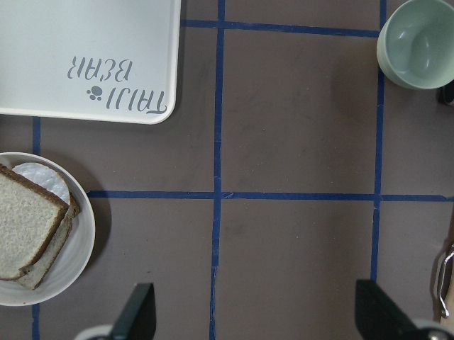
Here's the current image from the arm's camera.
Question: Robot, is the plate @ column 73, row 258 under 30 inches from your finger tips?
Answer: Yes

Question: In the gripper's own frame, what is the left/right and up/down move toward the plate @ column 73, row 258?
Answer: 8.8 inches left, 3.7 inches down

